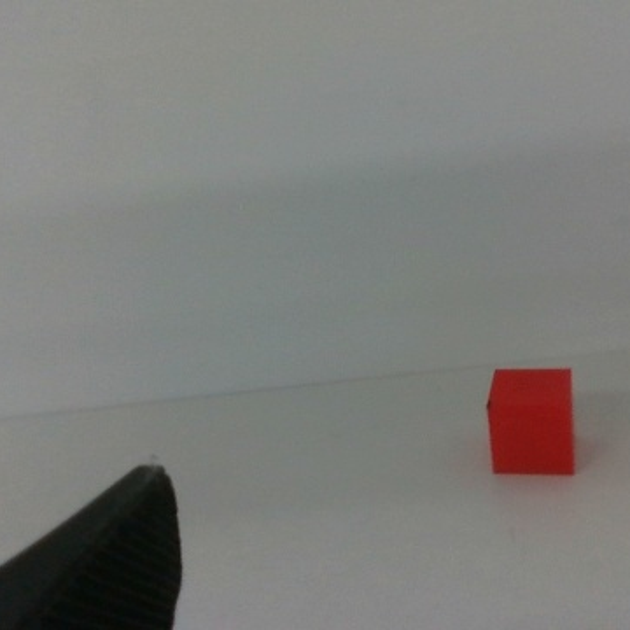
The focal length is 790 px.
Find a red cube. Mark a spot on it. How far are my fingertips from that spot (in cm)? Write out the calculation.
Where the fingertips would meet: pixel (420, 524), depth ≈ 11.9 cm
Red cube: pixel (532, 420), depth ≈ 48.2 cm
Forward = object depth - fingertip depth = 48.2 - 11.9 = 36.3 cm
Right of the fingertips ≈ 8.8 cm
Down from the fingertips ≈ 3.4 cm
Straight-line distance = √(forward² + right² + down²) = √(36.3² + 8.8² + 3.4²) = 37.5 cm
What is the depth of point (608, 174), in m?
0.608
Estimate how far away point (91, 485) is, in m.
0.534
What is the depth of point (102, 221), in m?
0.607
